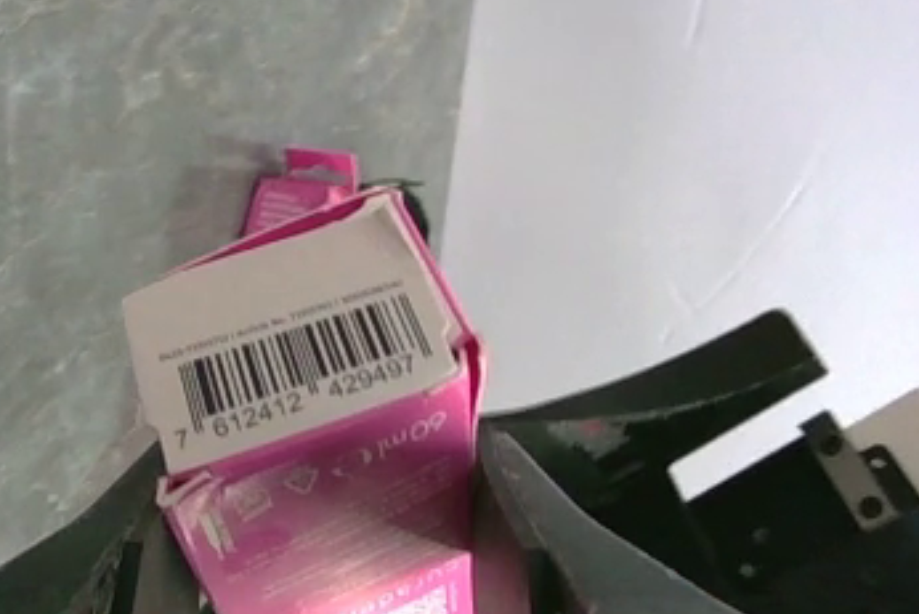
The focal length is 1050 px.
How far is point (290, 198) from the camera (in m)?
0.466
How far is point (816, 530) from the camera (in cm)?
25.6
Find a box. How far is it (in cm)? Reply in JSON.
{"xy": [309, 360], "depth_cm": 11.9}
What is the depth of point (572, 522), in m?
0.104
